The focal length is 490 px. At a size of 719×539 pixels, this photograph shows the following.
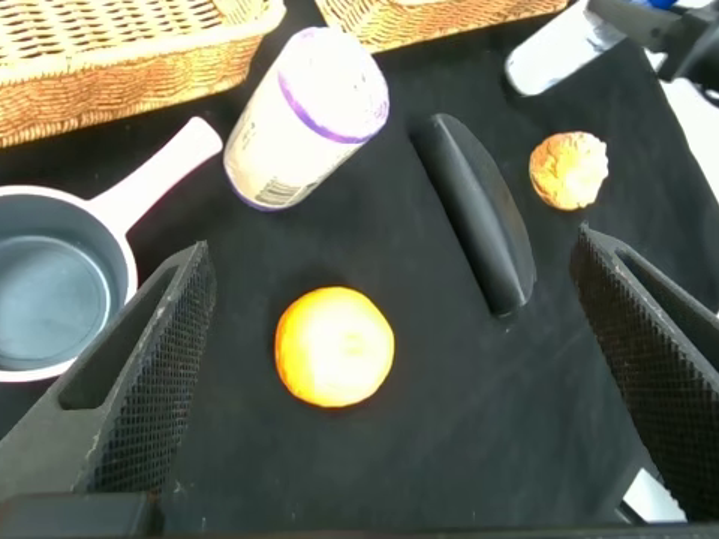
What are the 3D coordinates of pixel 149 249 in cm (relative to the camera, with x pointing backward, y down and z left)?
(-28.5, -1.2, 12.5)

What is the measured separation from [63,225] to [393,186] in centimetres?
23.4

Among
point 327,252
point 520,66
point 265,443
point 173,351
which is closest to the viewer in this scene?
point 173,351

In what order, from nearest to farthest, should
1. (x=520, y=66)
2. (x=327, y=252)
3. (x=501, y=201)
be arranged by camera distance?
(x=327, y=252)
(x=501, y=201)
(x=520, y=66)

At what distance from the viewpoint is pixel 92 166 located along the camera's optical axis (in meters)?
0.28

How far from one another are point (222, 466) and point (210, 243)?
13.3 cm

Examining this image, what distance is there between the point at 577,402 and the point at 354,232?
0.866 ft

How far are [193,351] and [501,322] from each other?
0.35 metres

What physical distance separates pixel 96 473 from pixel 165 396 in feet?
0.08

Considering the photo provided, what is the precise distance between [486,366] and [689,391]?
32.0cm

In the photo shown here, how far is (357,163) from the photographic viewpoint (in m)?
0.38

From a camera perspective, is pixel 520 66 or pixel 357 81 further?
pixel 520 66

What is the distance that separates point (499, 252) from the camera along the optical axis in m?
0.39

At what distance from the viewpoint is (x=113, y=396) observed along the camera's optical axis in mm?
73

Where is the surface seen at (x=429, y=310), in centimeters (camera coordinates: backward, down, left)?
(-37.9, 3.2, -5.4)

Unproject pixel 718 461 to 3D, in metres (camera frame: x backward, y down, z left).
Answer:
(-0.077, 0.031, -0.057)

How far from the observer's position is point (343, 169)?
0.37 metres

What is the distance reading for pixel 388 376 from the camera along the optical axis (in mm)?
345

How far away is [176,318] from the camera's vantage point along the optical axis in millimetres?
94

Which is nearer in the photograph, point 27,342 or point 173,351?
point 173,351

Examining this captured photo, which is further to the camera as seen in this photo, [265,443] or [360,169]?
[360,169]

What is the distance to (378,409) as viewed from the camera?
1.098 feet

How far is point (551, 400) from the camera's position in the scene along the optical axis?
42.5 centimetres
